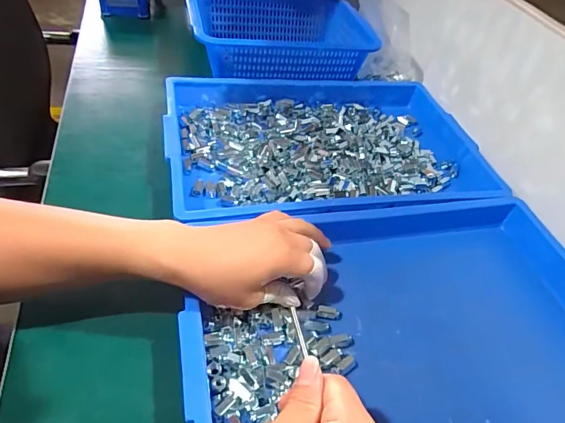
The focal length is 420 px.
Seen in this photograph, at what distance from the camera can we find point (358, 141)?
61.0 cm

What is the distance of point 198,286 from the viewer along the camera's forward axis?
341mm

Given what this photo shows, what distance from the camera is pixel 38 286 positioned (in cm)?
34.0

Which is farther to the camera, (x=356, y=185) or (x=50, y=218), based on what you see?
(x=356, y=185)

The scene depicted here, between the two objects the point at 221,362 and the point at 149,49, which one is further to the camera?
the point at 149,49

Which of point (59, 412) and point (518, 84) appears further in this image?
point (518, 84)

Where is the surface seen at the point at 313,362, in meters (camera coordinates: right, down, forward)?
(0.022, 0.102, 0.279)

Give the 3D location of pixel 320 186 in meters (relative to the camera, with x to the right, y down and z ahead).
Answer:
(0.048, -0.031, 0.518)

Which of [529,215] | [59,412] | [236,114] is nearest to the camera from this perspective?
[59,412]

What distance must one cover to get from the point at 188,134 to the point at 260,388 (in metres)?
0.36

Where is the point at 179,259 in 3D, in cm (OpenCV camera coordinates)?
(-8.1, 3.8, 33.1)

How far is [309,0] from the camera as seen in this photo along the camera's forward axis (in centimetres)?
80.2

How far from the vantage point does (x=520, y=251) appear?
0.49 metres

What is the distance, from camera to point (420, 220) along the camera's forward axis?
1.596 feet

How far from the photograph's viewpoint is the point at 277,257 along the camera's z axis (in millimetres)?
352

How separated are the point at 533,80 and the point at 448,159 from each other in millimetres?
159

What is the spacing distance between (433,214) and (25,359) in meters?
0.43

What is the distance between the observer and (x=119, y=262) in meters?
0.33

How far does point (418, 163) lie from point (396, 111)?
159 mm

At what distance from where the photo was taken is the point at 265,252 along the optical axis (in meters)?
0.35

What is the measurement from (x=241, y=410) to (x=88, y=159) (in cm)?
37.6

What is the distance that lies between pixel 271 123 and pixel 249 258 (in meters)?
0.32

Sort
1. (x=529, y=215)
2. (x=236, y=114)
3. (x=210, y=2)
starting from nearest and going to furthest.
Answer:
(x=529, y=215)
(x=236, y=114)
(x=210, y=2)
